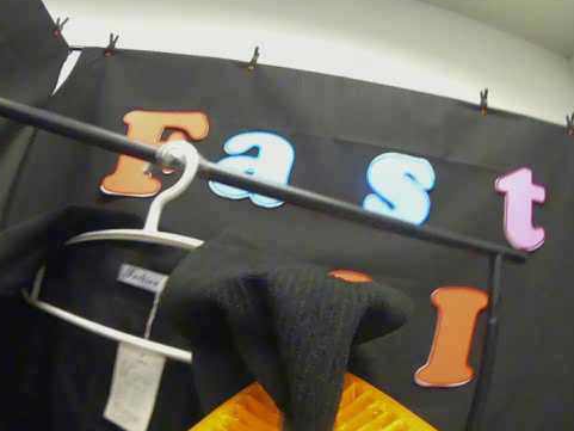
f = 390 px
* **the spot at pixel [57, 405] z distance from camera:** 26.5 centimetres.
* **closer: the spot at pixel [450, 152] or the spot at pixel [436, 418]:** The spot at pixel [436, 418].
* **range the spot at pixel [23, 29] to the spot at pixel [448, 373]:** 172.4 centimetres.
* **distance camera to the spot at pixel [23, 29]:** 90.2 centimetres.
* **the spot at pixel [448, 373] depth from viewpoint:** 83.4 centimetres.
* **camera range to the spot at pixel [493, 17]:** 176.4 centimetres.
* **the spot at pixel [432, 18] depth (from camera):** 165.6 centimetres.
